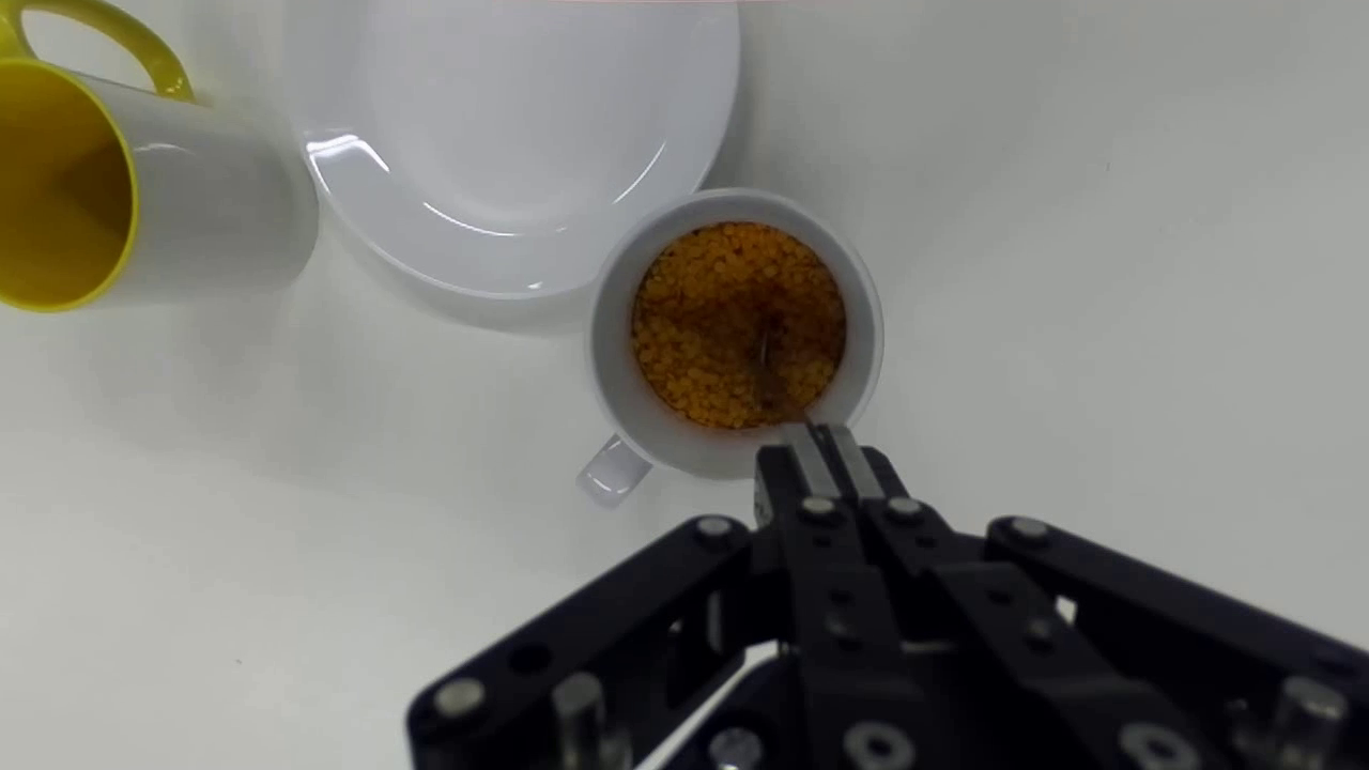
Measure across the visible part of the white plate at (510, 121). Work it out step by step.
Real size: about 18.0 cm
Edges: (305, 149), (717, 149)
Apparent size = 717 - 305 = 412 px
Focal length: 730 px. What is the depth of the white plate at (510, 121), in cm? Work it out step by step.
Distance from the camera = focal length * real size / apparent size = 730 * 18.0 / 412 = 31.9 cm
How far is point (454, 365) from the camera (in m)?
0.331
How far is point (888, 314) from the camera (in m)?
0.302
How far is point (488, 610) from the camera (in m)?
0.348
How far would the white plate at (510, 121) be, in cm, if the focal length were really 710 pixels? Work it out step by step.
Distance from the camera = focal length * real size / apparent size = 710 * 18.0 / 412 = 31.0 cm
